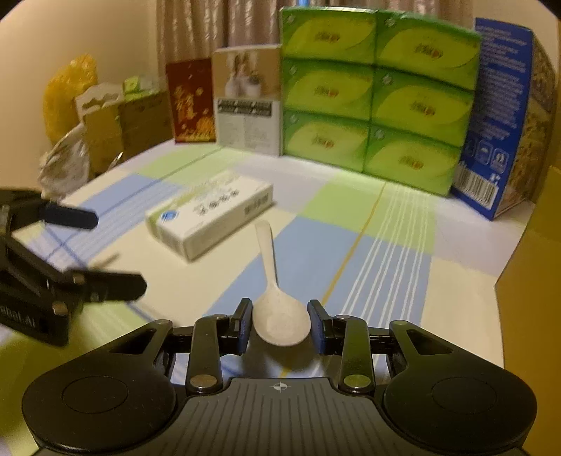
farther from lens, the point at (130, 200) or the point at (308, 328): The point at (130, 200)
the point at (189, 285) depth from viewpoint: 20 cm
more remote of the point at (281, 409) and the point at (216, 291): The point at (216, 291)
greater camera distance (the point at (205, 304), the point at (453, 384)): The point at (205, 304)
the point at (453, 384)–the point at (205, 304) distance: 17 cm
